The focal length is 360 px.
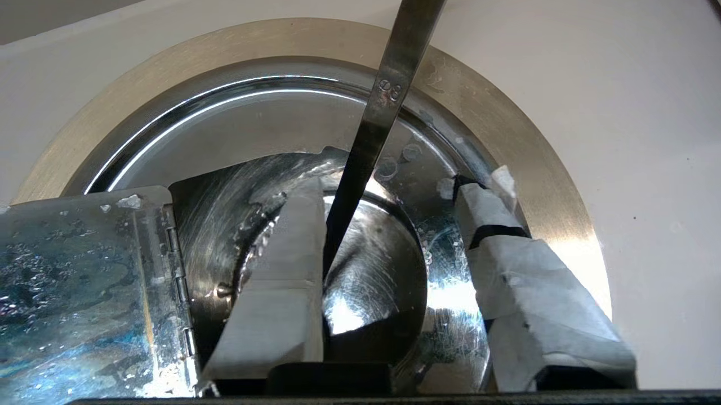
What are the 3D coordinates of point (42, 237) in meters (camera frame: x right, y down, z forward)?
(-0.135, 0.015, 0.152)

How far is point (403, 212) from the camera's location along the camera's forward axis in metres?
0.18

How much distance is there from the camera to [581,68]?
0.20 meters

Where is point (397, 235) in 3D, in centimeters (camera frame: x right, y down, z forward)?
(1.8, 1.6, 18.4)

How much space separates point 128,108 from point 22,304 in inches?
4.11

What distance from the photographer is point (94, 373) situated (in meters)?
0.14

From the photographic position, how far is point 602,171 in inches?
7.43

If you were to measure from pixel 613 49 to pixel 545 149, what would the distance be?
0.07m

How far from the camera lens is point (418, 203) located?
182 mm

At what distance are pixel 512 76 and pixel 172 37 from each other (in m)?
0.20

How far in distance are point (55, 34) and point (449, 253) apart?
10.19 inches

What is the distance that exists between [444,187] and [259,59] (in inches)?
4.76

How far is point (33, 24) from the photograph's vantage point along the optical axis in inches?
8.05

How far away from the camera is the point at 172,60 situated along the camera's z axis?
0.20m

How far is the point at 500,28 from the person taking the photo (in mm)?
205

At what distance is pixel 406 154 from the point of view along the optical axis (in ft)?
0.61

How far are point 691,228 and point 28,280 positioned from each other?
1.003 feet

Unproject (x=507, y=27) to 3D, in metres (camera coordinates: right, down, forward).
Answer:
(0.082, -0.100, 0.205)
